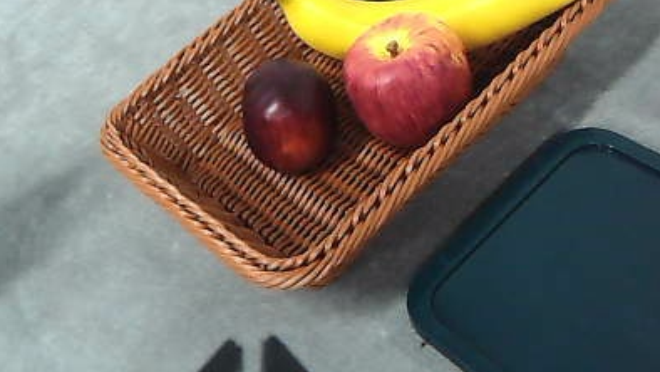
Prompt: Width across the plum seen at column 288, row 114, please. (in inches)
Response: It's about 2.1 inches across.

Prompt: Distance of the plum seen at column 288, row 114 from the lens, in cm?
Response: Depth: 42.5 centimeters.

